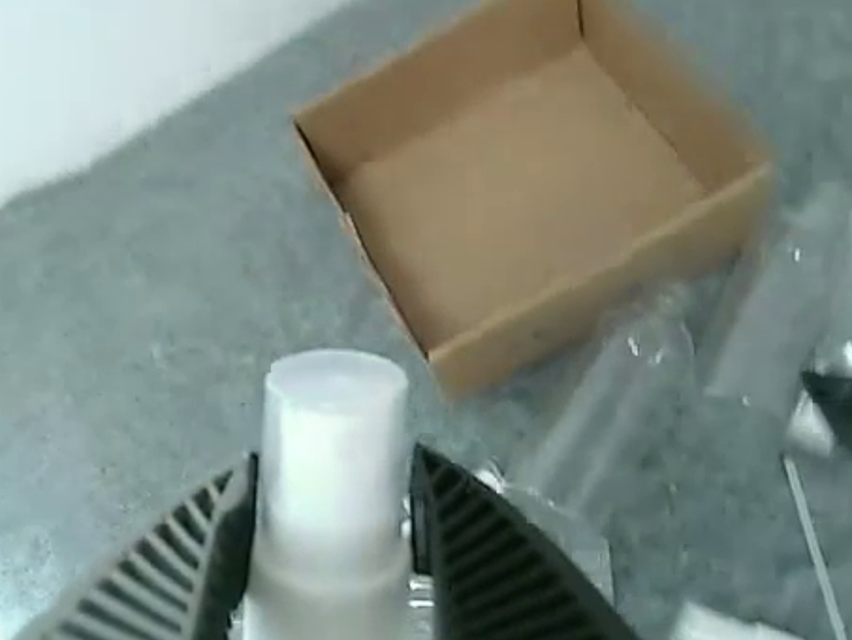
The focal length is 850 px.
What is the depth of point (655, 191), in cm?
41.5
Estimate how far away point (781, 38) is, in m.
0.402
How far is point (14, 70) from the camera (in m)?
0.491
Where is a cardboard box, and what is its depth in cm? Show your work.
Location: (531, 168)
Edges: (371, 264), (699, 77)
Span in the image = √((699 − 371)² + (264 − 77)²) = 378 px
Actual span ≈ 17.7 cm
Distance from the camera = focal length × actual span ÷ span in the image = 850 × 17.7 ÷ 378 = 39.8 cm
